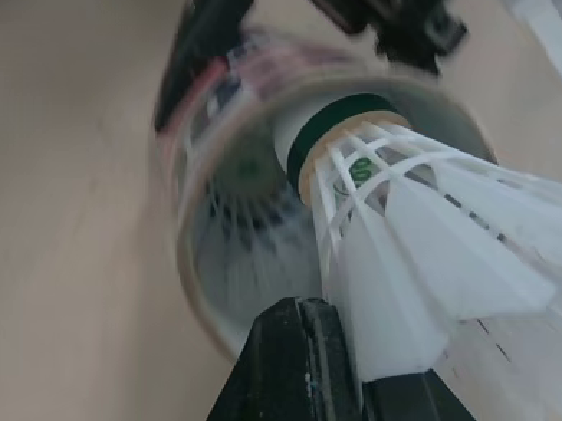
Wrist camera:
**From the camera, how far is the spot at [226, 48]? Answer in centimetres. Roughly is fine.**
Approximately 17 centimetres.

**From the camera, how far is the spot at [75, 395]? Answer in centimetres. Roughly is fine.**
Approximately 18 centimetres.

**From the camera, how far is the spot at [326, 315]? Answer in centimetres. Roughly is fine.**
Approximately 7 centimetres.

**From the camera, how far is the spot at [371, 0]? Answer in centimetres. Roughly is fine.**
Approximately 18 centimetres.

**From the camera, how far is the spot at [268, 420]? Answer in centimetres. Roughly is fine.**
Approximately 6 centimetres.

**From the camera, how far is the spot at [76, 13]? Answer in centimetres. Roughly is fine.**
Approximately 23 centimetres.

